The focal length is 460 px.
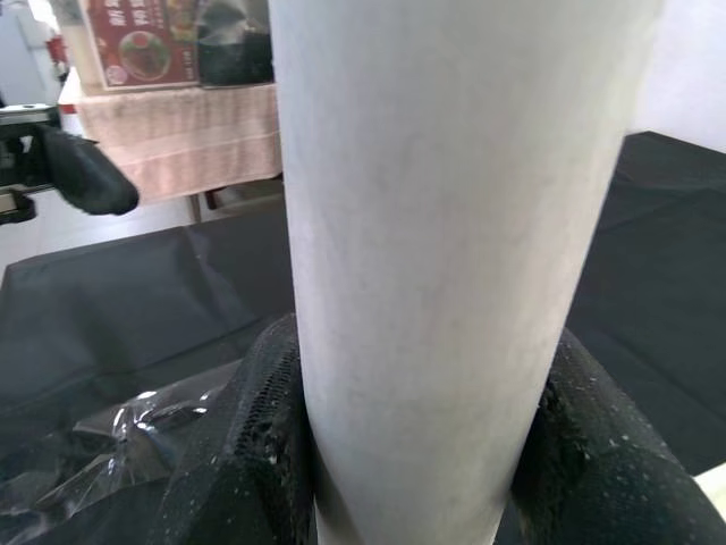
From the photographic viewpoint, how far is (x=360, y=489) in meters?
0.07

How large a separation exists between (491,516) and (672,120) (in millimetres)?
799

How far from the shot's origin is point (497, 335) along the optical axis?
5.4cm

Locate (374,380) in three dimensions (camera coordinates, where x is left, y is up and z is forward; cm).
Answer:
(-0.1, -1.4, 5.6)

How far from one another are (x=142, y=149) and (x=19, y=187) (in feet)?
2.38

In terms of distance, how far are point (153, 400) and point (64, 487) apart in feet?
0.20

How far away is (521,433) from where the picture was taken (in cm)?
6.4

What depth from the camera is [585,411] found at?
0.201ft

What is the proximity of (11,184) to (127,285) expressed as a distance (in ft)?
0.61

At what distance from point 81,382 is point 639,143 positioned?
74.5 centimetres

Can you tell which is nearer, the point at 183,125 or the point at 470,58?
the point at 470,58

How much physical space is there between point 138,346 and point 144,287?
7.1 centimetres

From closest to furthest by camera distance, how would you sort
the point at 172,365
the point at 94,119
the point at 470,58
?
the point at 470,58, the point at 172,365, the point at 94,119

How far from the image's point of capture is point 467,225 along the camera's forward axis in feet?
0.18

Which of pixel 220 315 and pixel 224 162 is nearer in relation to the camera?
pixel 220 315

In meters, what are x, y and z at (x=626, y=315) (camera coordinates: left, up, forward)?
(-0.201, -0.037, 0.349)

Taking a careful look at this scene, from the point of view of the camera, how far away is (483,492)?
0.07 m

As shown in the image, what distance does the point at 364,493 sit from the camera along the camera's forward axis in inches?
2.57

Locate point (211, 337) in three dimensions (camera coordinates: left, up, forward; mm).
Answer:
(106, -50, 320)

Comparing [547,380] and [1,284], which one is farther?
[1,284]

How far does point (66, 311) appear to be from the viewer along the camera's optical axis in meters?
0.34

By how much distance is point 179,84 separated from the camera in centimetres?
83.6

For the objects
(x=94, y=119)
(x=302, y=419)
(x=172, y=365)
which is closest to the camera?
(x=302, y=419)
